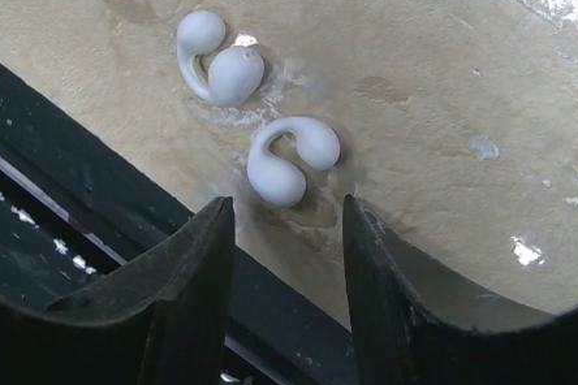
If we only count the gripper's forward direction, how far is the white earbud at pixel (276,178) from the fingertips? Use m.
Still 0.005 metres.
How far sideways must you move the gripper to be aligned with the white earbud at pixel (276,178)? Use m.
Roughly 0.003 metres to the left.
